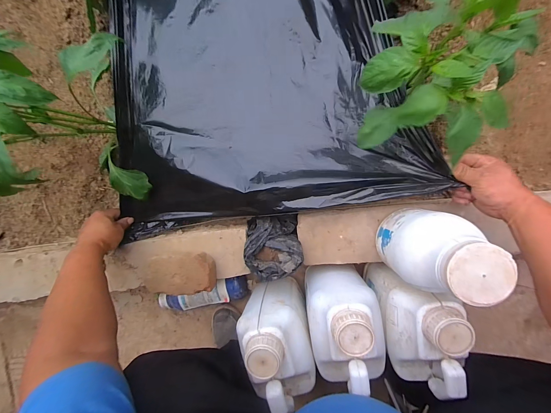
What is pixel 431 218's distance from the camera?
399mm

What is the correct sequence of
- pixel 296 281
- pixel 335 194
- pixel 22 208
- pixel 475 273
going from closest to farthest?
pixel 475 273 → pixel 335 194 → pixel 296 281 → pixel 22 208

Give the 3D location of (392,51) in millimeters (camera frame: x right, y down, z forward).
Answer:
(155, -205, 331)

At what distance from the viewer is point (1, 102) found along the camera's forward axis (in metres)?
0.33

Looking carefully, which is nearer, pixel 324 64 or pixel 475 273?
pixel 475 273

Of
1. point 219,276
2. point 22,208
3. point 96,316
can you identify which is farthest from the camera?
point 22,208

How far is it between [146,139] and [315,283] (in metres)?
0.48

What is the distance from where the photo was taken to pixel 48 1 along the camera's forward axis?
2.384 feet

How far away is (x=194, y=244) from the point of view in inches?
22.81

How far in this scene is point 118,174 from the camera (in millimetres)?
510

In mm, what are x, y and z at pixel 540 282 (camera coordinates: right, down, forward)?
(363, 105, 344)

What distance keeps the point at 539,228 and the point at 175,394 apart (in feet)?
1.84

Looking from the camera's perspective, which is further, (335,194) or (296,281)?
(296,281)

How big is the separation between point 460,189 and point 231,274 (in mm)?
493

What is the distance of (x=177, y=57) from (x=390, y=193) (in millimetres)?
505

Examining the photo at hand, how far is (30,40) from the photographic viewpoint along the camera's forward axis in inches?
29.24

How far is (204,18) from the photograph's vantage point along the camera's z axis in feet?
1.66

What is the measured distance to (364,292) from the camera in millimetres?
474

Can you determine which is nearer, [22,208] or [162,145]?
[162,145]

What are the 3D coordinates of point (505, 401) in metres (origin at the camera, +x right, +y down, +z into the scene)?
(0.330, 0.281, 0.362)

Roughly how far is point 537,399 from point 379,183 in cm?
36.9

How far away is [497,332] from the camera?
0.66 meters

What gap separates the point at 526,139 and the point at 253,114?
2.245ft
